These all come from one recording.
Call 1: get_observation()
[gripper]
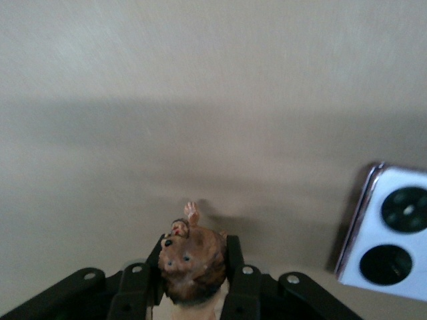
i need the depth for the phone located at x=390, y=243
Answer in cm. 16.0 centimeters
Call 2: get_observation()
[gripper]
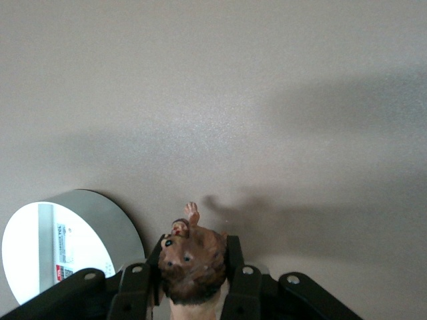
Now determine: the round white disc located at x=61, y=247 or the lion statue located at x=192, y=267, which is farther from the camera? The round white disc
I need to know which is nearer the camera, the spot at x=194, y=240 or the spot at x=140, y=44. The spot at x=194, y=240
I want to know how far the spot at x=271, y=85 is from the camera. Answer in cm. 16.7 centimeters
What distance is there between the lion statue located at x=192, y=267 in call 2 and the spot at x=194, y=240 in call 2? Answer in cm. 1.2 centimeters
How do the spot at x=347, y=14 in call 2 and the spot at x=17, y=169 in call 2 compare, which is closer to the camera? The spot at x=347, y=14 in call 2
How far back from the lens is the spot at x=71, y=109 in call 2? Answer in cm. 21.7 centimeters
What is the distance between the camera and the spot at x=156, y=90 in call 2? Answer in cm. 19.1 centimeters
